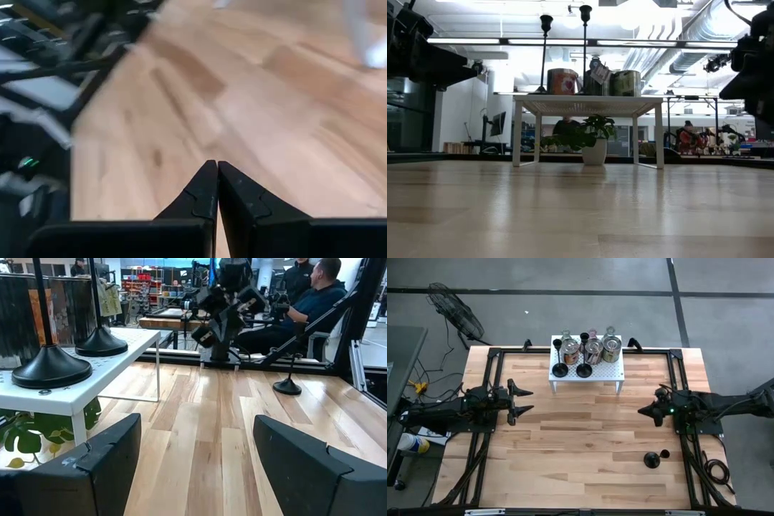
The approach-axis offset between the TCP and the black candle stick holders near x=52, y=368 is 114 mm.
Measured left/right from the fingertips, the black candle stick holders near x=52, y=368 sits 130 mm to the left.
